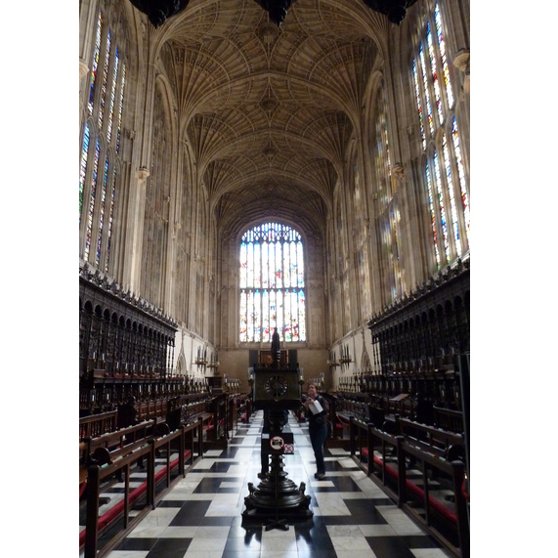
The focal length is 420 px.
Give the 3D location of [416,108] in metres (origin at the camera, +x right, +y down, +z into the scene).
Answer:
(4.62, -5.70, 14.22)

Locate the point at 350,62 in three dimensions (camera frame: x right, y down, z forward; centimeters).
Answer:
(334, -1015, 1982)

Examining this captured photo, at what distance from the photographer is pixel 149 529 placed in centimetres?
406

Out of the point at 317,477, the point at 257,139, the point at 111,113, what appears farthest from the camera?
the point at 257,139

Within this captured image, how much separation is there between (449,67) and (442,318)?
666 cm

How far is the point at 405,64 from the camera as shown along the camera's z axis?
1495 centimetres

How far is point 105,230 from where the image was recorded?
12.5 metres

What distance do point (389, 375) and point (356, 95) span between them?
46.4ft

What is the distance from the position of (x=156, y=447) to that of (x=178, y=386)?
11.7 m

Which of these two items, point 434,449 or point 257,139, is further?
point 257,139

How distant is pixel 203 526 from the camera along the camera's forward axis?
4133 mm

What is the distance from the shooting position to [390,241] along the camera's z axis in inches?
695

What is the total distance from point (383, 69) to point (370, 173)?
478cm

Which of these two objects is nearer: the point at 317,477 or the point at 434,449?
the point at 434,449

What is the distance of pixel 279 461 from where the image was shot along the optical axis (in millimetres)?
4613

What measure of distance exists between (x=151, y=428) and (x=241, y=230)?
93.3 feet

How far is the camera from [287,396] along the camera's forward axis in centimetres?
441

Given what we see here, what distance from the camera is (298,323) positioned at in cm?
3446

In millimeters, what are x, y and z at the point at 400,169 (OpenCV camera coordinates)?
(4129, -3729, 14427)

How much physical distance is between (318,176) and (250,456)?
2376 cm

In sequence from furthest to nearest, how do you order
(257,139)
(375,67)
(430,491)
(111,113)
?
1. (257,139)
2. (375,67)
3. (111,113)
4. (430,491)

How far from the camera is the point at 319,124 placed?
24538 millimetres

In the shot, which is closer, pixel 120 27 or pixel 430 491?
pixel 430 491
